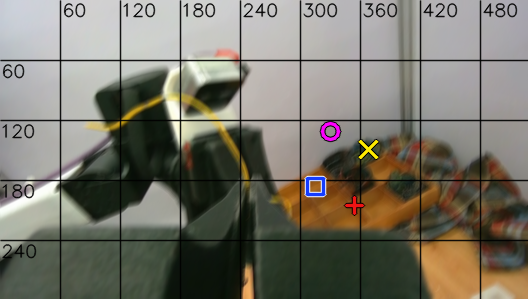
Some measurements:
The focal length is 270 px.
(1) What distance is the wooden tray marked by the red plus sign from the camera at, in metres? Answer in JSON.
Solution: {"answer_m": 0.657}
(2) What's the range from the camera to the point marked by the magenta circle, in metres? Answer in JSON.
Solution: {"answer_m": 0.784}
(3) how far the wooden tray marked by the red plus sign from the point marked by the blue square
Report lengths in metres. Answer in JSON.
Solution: {"answer_m": 0.155}
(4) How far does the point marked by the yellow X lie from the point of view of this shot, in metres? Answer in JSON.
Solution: {"answer_m": 0.786}
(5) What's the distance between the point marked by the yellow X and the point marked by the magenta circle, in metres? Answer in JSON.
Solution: {"answer_m": 0.123}
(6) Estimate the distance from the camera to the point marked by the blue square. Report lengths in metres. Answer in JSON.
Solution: {"answer_m": 0.794}
